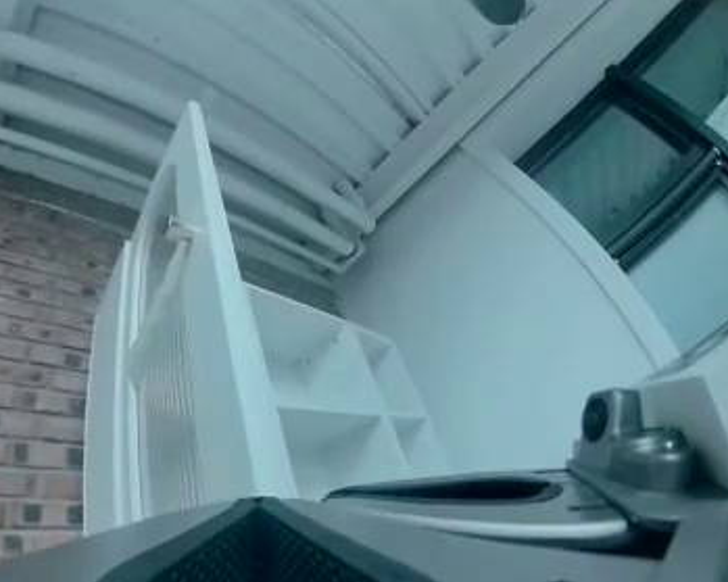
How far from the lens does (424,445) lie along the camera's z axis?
1.004 meters

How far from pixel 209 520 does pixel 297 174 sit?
129.5 cm

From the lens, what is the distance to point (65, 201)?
76.3 centimetres

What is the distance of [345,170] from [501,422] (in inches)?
56.94

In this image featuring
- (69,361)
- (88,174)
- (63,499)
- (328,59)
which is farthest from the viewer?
(328,59)

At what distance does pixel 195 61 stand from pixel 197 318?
1416 mm

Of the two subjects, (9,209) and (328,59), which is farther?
(328,59)

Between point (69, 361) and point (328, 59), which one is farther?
point (328, 59)

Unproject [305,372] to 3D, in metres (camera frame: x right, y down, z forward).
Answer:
(-0.187, 0.272, 1.029)

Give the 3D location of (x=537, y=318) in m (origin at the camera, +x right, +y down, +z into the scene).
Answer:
(0.684, 0.088, 1.266)

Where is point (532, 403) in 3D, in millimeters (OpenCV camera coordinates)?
(656, 392, 1165)

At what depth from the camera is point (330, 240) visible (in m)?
1.545

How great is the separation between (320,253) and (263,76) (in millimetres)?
872

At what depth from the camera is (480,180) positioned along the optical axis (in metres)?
1.584

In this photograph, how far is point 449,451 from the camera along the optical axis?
1.260 meters

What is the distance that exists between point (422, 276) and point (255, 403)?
152.0 cm

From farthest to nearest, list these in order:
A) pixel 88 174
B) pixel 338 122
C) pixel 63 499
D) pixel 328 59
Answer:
pixel 338 122 > pixel 328 59 > pixel 88 174 > pixel 63 499

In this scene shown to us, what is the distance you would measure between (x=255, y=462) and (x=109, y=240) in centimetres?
107.7

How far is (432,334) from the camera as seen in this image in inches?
58.45

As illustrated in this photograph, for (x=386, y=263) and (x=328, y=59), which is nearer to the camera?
(x=328, y=59)

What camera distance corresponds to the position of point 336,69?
1373mm

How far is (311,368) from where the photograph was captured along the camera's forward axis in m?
1.022

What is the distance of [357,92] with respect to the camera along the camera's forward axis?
1498 mm
